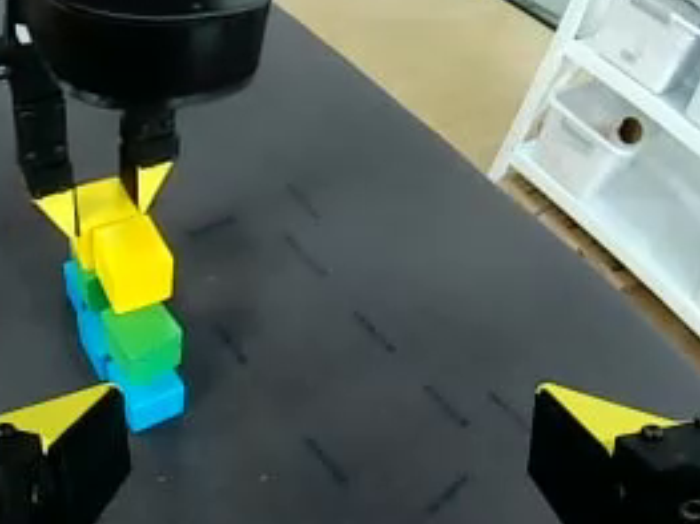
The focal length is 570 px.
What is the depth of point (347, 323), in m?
0.353
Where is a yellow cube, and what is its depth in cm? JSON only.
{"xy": [134, 262], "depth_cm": 23.5}
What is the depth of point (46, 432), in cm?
7.6
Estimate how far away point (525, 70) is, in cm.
261.0
